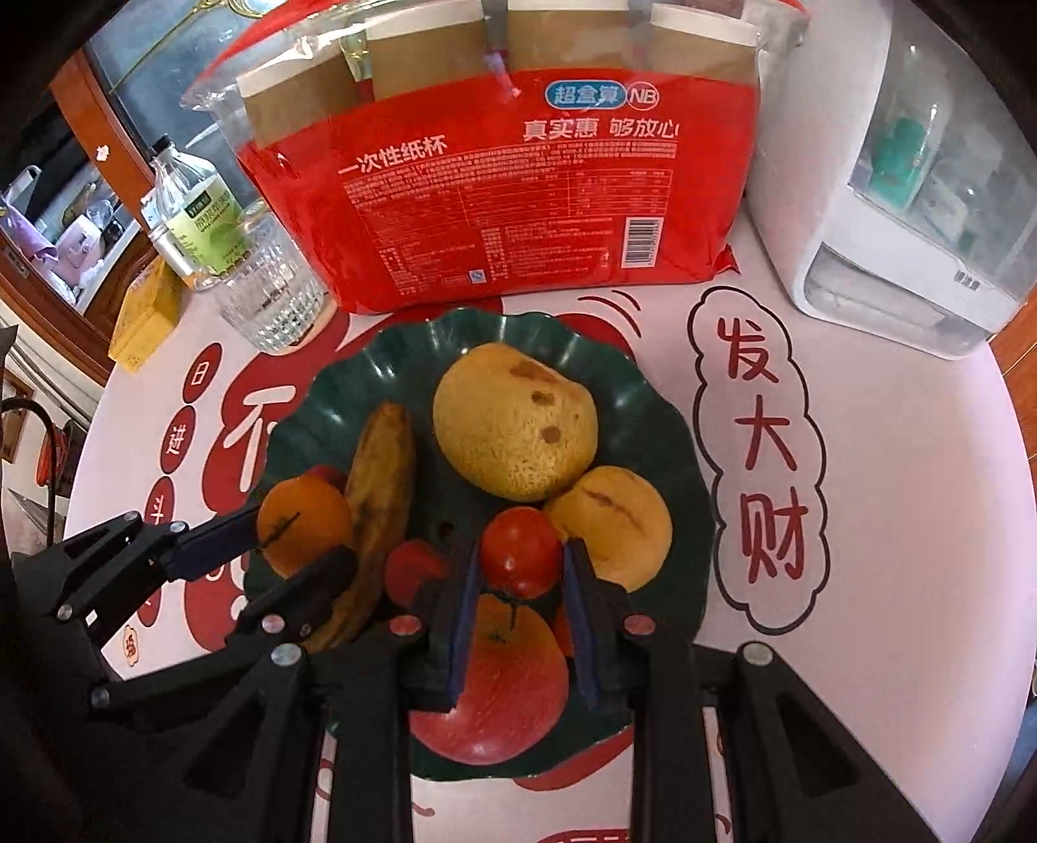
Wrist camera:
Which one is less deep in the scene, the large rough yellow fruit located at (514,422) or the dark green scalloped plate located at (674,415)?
the large rough yellow fruit

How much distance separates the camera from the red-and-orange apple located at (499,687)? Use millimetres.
109 mm

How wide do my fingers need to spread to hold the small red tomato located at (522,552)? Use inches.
1.0 in

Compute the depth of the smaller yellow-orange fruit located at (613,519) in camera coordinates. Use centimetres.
13.4 cm

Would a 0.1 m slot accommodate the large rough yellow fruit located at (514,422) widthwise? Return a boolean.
true

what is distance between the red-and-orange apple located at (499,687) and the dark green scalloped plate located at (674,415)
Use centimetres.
13.9 cm

